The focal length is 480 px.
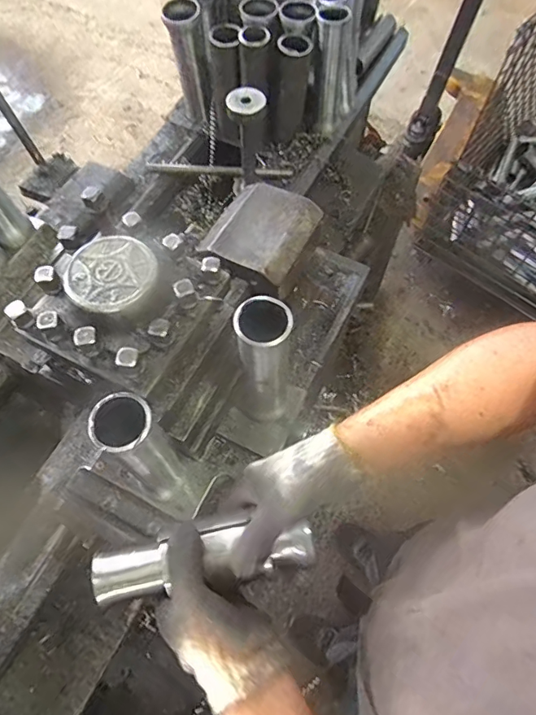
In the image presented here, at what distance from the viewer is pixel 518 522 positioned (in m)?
0.298

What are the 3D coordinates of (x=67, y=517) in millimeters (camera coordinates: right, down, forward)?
(-227, 181, 542)

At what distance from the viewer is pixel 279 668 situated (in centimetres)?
36.5

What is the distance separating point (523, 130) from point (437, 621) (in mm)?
1771

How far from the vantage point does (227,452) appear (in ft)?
1.853

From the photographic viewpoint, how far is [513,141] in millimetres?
1621

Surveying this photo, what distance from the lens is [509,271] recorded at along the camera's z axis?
143.0cm

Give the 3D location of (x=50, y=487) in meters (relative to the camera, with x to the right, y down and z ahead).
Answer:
(-0.260, 0.156, 0.573)

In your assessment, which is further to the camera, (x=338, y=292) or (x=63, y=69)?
(x=63, y=69)

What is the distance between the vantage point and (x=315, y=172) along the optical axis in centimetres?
83.0

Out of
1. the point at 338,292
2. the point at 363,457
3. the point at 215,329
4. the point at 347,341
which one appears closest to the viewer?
the point at 363,457

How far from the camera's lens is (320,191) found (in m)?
0.870

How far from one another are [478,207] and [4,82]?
2143 millimetres

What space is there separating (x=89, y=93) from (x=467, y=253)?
1.813 meters

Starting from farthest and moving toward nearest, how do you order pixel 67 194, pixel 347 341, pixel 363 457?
pixel 347 341 > pixel 67 194 > pixel 363 457

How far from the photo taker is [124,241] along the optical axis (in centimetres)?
43.7

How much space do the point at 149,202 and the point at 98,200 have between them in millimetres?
346

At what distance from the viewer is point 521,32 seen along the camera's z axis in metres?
1.045

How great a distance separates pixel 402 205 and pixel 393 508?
2.721 feet

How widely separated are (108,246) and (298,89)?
1.659 ft

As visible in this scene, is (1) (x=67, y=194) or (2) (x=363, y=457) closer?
(2) (x=363, y=457)

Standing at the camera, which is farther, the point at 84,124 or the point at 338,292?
the point at 84,124

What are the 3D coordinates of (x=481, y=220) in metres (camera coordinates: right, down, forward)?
(0.621, -0.399, 1.393)
